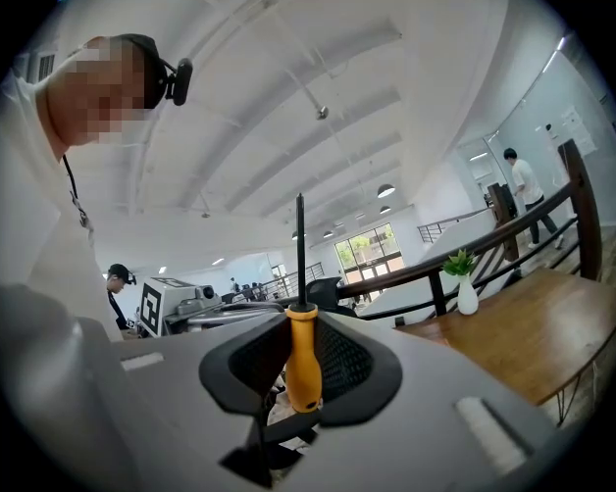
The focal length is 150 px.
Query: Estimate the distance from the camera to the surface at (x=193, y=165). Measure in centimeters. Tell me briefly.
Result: The depth of the surface at (x=193, y=165) is 233 cm.
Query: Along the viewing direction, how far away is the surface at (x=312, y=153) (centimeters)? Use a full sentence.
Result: The z-distance from the camera to the surface at (x=312, y=153) is 343 cm.
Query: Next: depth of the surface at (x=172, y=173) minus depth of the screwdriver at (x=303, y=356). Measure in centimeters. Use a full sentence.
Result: The depth gap between the screwdriver at (x=303, y=356) and the farther surface at (x=172, y=173) is 210 cm.
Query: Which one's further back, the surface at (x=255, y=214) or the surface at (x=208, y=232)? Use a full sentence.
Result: Comparing the surface at (x=255, y=214) with the surface at (x=208, y=232), the object at greater depth is the surface at (x=255, y=214).
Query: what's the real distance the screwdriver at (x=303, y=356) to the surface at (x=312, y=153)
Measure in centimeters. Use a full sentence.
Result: Between the screwdriver at (x=303, y=356) and the surface at (x=312, y=153), the distance is 414 cm.
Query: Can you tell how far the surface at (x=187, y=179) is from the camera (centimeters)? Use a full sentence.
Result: As far as I can tell, the surface at (x=187, y=179) is 259 cm from the camera.
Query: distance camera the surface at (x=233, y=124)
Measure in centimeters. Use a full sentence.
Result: From the viewpoint of this photo, the surface at (x=233, y=124) is 194 cm away.
